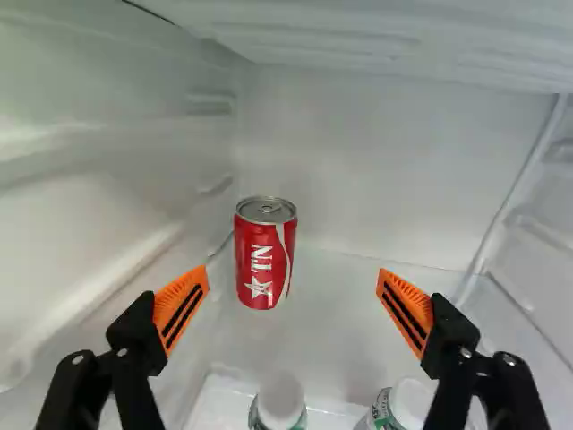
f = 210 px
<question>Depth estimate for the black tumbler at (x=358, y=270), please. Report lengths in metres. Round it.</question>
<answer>This image doesn't seem to have a black tumbler in it.</answer>
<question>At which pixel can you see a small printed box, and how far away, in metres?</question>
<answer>I can't answer that: there isn't a small printed box in the photo.</answer>
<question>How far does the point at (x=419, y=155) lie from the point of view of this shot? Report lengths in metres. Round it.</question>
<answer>0.27m.</answer>
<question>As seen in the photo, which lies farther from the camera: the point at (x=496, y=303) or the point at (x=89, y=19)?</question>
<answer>The point at (x=496, y=303).</answer>
